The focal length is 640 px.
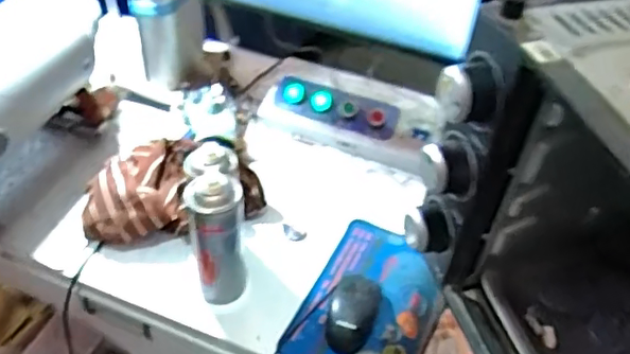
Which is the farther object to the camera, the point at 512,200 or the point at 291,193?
the point at 291,193

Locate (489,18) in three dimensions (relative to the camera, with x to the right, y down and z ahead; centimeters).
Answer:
(13.4, -12.2, 49.4)

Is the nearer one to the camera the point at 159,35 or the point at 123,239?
the point at 123,239

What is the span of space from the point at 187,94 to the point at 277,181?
23.3 cm

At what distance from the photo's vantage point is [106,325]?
97.0 cm

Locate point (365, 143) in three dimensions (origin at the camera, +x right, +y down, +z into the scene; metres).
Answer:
(0.088, -0.058, 1.113)

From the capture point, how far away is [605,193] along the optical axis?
569 mm

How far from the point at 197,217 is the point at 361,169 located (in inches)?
16.68

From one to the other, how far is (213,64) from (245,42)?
258 mm

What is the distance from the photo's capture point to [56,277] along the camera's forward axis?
0.906 m

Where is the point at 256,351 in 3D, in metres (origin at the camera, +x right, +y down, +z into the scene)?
(-0.077, 0.229, 0.833)

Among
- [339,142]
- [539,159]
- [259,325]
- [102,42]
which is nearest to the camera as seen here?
[539,159]

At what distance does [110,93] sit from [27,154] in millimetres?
190

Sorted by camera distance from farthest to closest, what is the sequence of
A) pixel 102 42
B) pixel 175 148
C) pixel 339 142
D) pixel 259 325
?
pixel 102 42 > pixel 339 142 > pixel 175 148 > pixel 259 325

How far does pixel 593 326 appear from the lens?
0.578 metres

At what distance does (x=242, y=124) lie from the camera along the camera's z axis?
1163 millimetres

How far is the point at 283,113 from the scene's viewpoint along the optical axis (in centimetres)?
115.9

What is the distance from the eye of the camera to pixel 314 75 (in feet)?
3.815

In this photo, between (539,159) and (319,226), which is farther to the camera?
(319,226)

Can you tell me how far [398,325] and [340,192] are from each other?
0.312m

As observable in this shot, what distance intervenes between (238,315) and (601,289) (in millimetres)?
466

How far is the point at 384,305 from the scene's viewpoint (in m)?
0.856

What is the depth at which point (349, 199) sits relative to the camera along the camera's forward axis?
43.22 inches
